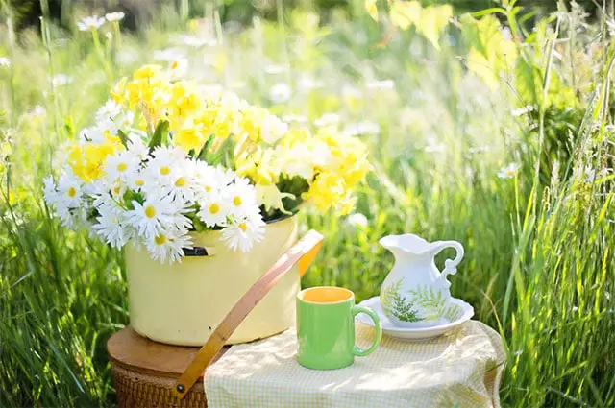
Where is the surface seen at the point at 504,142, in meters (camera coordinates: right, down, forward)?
(0.50, -0.16, 2.11)

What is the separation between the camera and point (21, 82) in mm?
3502

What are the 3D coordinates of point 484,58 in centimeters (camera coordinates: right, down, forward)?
(43, -35, 201)

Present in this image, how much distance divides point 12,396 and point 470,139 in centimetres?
143

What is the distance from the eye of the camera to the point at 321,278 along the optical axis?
90.9 inches

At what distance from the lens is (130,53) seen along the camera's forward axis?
3.82 metres

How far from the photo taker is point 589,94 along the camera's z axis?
192 cm

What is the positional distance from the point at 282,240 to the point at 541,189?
2.37 feet

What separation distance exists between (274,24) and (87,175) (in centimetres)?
358

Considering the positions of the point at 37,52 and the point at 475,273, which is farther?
the point at 37,52

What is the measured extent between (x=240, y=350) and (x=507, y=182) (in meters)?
0.90

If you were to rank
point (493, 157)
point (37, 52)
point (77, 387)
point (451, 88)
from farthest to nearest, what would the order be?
point (37, 52) → point (451, 88) → point (493, 157) → point (77, 387)

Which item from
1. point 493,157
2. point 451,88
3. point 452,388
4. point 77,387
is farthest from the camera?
point 451,88

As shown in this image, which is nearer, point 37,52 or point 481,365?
point 481,365

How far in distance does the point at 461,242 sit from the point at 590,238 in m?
0.58

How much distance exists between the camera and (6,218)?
73.0 inches

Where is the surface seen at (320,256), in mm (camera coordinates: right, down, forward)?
(37, 149, 2338)

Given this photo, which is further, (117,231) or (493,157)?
(493,157)

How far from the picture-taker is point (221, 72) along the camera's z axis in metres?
3.19

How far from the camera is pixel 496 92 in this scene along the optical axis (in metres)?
2.37

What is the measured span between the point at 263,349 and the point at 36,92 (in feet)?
6.97

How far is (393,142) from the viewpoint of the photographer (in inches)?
121

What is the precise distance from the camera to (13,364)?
5.85 feet
